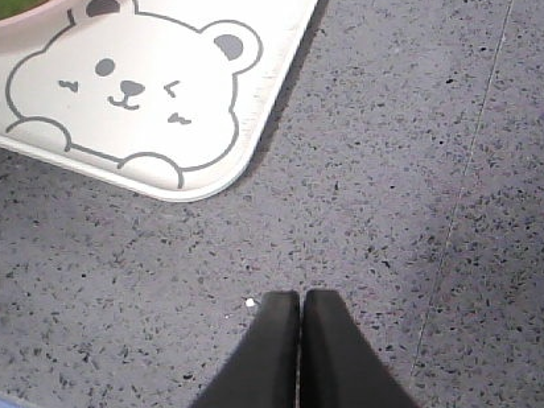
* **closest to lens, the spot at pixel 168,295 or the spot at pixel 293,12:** The spot at pixel 168,295.
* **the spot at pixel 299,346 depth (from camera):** 98mm.
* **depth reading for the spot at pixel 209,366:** 264mm.
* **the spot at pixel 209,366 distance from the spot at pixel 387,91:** 157mm.
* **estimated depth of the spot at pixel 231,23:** 339mm.
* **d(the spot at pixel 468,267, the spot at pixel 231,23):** 172mm.
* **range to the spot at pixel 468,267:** 282mm.
